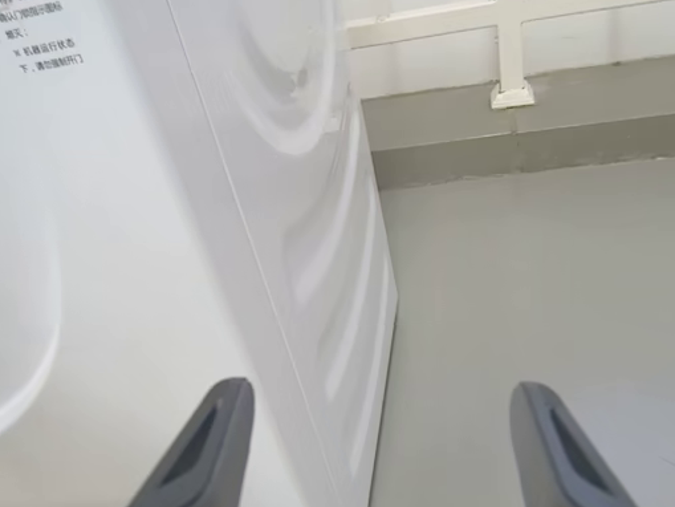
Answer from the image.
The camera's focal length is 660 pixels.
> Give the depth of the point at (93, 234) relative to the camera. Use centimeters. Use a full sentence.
Along the camera's viewing axis, the point at (93, 234) is 31.0 centimeters out.
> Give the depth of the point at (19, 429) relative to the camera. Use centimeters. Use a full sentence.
Along the camera's viewing axis, the point at (19, 429) is 40.4 centimeters out.
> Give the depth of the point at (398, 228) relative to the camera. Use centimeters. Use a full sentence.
Along the camera's viewing axis, the point at (398, 228) is 96.7 centimeters out.
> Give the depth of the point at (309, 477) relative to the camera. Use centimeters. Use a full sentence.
Along the camera's viewing axis, the point at (309, 477) is 41.6 centimeters out.
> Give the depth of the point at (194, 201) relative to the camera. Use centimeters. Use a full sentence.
Along the camera's viewing axis, the point at (194, 201) is 30.2 centimeters out.
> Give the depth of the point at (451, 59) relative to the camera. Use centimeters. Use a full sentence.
Along the camera's viewing axis, the point at (451, 59) is 103.4 centimeters out.
